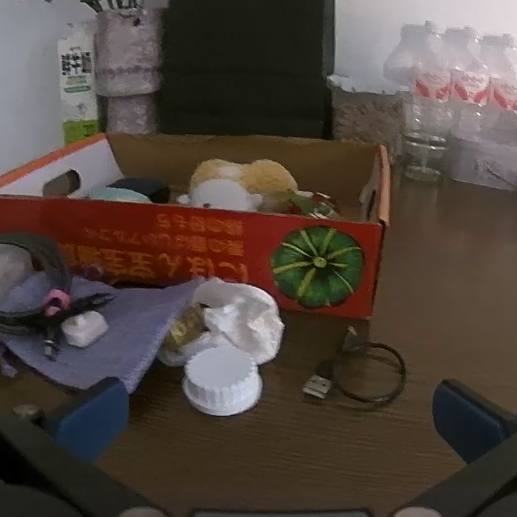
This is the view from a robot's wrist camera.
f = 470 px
Prompt: Check whether the width of the white bottle cap at x=223, y=383 is under 6.8cm.
A: No
B: Yes
Response: B

Prompt: Which is closest to the camera between the cardboard box and the vase?
A: the cardboard box
B: the vase
Response: A

Prompt: Which is further into the scene, the white bottle cap at x=223, y=383 or the plush toy at x=265, y=178?
A: the white bottle cap
B: the plush toy
Response: B

